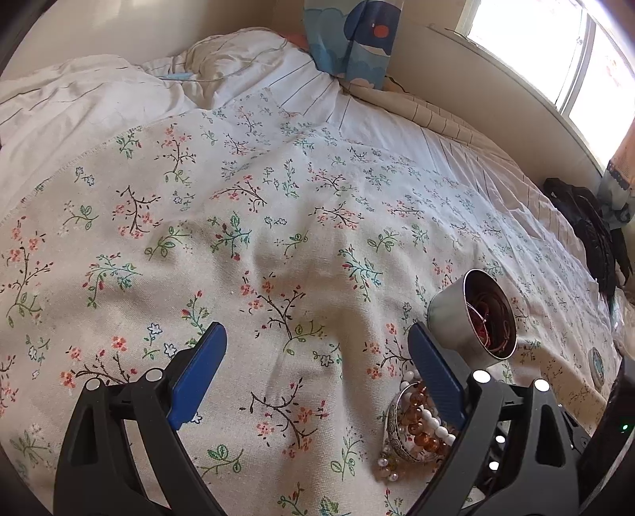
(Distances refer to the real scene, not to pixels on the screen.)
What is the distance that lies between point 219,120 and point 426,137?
0.563 meters

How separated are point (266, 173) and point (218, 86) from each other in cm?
30.0

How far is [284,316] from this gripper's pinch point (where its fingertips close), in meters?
0.067

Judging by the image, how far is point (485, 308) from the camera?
21.8 cm

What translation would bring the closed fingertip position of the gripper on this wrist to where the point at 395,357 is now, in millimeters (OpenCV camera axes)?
(61, 39, 36)

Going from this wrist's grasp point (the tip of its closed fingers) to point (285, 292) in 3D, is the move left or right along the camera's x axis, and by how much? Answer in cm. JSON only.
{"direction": "left", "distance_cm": 2.5}

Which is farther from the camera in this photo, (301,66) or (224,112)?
(301,66)

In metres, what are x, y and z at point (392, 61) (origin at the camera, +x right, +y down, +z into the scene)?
(0.310, -0.787, 0.707)

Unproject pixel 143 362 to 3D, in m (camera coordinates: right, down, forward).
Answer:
(-0.105, 0.064, 0.113)

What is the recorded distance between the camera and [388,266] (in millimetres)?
224

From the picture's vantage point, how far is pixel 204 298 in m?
0.174

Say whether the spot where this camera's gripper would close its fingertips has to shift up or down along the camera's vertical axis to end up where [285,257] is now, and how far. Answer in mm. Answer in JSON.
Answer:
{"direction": "up", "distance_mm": 36}

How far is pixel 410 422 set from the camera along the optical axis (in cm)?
13.9

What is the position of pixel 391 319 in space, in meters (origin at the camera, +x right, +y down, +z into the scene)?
(0.062, 0.049, 0.189)

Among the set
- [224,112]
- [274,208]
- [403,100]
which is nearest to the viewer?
[274,208]

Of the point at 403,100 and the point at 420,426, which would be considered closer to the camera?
the point at 420,426

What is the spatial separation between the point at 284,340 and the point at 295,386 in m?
0.041

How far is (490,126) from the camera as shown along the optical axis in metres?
0.727

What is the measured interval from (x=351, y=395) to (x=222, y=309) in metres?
0.116

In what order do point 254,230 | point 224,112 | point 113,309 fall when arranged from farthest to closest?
point 224,112, point 254,230, point 113,309

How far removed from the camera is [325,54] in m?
0.583

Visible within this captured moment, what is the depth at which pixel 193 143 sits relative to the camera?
246 millimetres

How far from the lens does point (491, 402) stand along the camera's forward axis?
0.052 meters

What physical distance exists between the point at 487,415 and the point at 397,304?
0.510 feet

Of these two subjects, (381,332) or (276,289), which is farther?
(276,289)

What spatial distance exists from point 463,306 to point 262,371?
167mm

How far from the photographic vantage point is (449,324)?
0.187 metres
